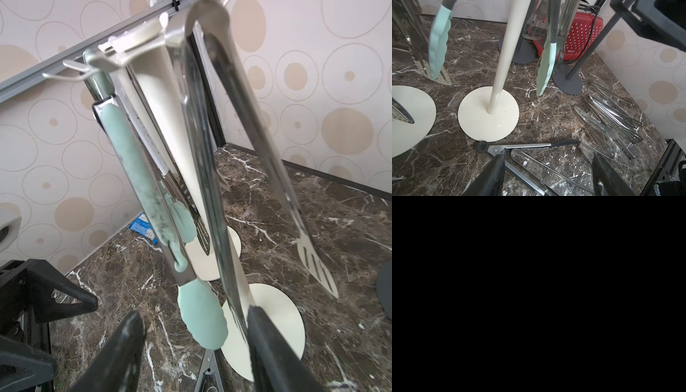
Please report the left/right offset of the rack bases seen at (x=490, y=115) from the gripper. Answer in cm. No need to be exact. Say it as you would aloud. left by fourteen centimetres
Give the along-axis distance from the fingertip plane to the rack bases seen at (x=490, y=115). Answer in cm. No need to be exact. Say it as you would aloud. twenty centimetres
